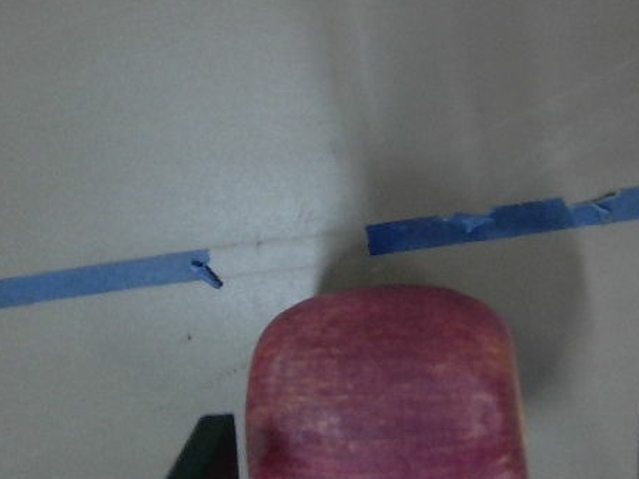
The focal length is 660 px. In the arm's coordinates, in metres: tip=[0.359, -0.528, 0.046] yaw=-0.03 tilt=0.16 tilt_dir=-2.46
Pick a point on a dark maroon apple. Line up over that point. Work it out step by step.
Dark maroon apple: at (384, 408)
Where the gripper would land: (435, 429)
Error right in the picture ≈ -0.010 m
Error up in the picture ≈ 0.015 m
Picture right, in the arm's axes = (cos(yaw), sin(yaw)) = (cos(-0.03), sin(-0.03)) = (1.000, -0.030)
Picture up, in the arm's axes = (-sin(yaw), cos(yaw)) = (0.030, 1.000)
Move = error right × picture right + error up × picture up = -0.010 × (1.000, -0.030) + 0.015 × (0.030, 1.000) = (-0.010, 0.015) m
New position = tip + move = (0.359, -0.528) + (-0.010, 0.015) = (0.349, -0.513) m
Distance to move = √((-0.010)² + 0.015²) = 0.018 m
Lined up before the move (within 0.02 m)? 0.018 < 0.02, so yes
